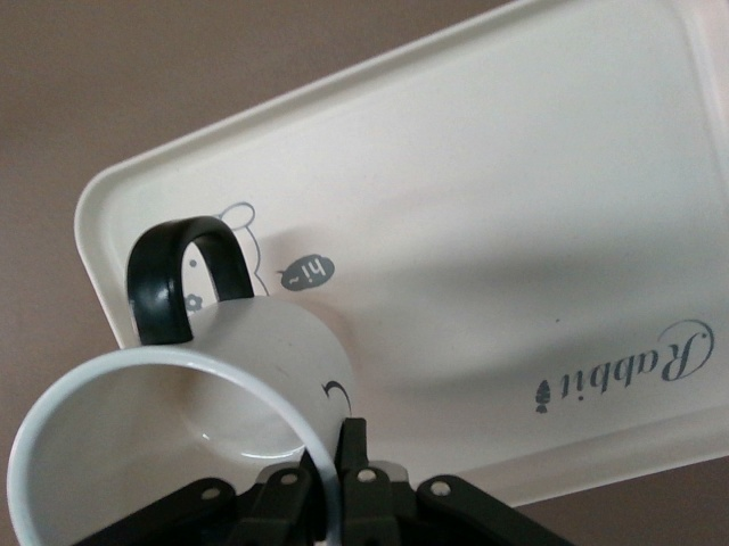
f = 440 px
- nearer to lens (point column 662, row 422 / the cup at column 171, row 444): The cup at column 171, row 444
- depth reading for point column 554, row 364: 21.6cm
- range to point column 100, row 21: 21.3cm
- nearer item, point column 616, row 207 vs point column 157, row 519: Point column 157, row 519
